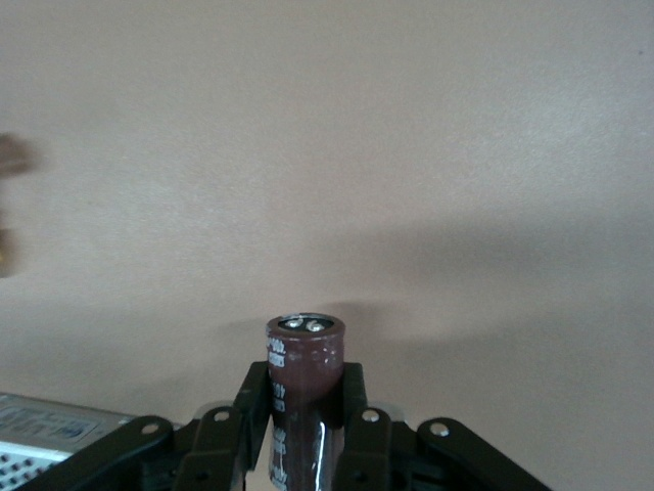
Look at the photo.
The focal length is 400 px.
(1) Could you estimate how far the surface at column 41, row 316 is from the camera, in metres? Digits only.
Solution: 0.207
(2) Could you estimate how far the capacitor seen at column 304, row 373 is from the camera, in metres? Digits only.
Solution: 0.138
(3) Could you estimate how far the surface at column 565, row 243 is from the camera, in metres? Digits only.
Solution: 0.202
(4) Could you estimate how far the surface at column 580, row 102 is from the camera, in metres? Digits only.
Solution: 0.198
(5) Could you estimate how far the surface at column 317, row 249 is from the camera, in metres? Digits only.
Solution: 0.203
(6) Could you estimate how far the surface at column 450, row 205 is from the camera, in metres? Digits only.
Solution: 0.201
